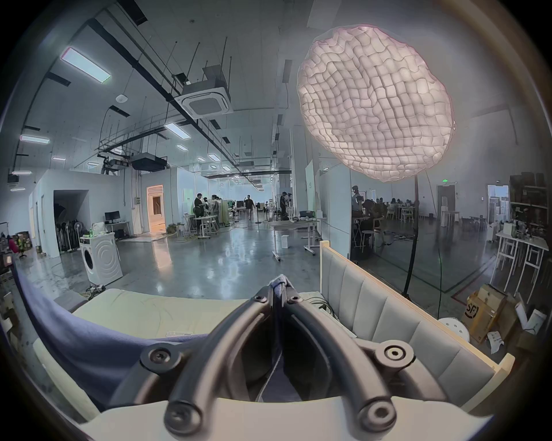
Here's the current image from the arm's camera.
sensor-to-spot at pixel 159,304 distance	3.0 ft
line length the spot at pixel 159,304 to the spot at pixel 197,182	21.7 ft
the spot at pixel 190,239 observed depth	17.0 ft
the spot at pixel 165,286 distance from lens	6.7 ft
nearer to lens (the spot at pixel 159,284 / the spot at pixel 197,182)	the spot at pixel 159,284
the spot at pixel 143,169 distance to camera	18.1 ft
